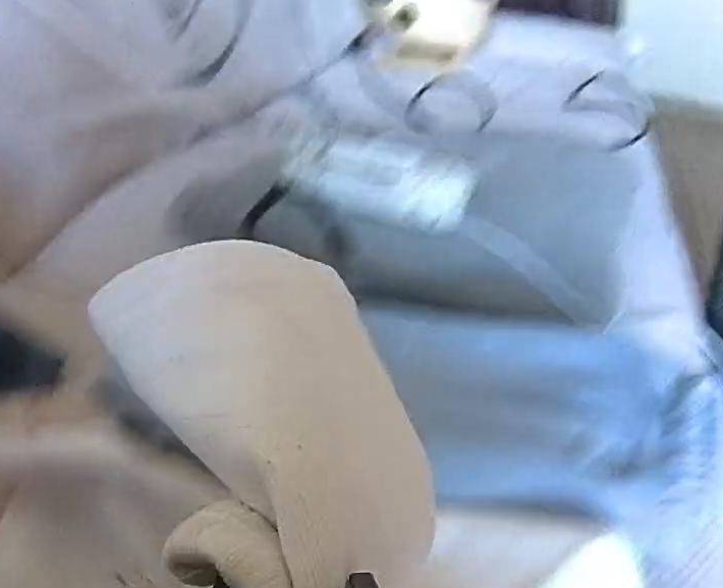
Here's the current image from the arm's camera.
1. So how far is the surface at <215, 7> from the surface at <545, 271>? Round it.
I'd say 29 inches.
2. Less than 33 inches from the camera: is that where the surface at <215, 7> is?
no
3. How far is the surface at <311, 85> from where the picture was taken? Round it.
Roughly 49 inches.
